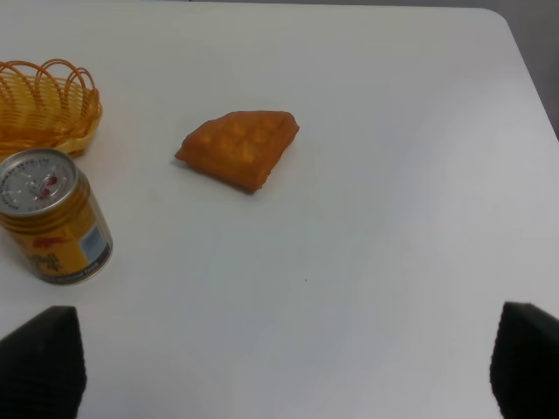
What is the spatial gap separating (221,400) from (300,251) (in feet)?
0.43

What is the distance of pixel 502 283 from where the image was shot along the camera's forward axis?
41.6cm

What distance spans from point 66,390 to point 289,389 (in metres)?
0.28

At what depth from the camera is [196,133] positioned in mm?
469

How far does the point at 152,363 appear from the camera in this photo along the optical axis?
370mm

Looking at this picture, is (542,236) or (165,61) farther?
(165,61)

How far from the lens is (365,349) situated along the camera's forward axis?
0.38 meters

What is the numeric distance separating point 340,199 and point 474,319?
0.478ft

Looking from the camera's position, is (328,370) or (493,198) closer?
(328,370)

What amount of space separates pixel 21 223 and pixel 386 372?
263 millimetres

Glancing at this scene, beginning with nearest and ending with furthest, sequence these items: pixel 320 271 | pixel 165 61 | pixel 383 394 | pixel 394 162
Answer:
pixel 383 394 < pixel 320 271 < pixel 394 162 < pixel 165 61

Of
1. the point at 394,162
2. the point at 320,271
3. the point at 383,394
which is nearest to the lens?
the point at 383,394

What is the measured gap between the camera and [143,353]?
374 millimetres

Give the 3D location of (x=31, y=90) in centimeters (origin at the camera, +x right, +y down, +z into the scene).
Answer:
(-22.8, -11.4, 49.3)

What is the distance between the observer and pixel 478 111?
535 millimetres

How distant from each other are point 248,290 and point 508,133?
30.3 cm

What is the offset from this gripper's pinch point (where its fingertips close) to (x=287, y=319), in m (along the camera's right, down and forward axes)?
(0.003, 0.049, 0.273)

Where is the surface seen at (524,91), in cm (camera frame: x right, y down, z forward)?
(25.8, -12.7, 55.5)

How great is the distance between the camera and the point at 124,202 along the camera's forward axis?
1.495 feet

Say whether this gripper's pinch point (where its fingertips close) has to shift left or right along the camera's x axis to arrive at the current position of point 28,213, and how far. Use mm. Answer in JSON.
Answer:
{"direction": "left", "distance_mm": 161}

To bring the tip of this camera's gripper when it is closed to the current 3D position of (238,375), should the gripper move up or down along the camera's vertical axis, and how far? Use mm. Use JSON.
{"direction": "down", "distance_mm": 82}

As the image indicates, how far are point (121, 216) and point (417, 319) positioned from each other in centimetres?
25.4

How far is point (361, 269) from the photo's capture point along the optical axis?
1.380ft

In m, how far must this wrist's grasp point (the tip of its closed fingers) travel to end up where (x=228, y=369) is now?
0.26

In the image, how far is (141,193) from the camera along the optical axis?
46.2 cm

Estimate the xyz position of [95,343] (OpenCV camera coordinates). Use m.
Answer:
(-0.129, 0.093, 0.377)

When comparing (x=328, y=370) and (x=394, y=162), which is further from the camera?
(x=394, y=162)
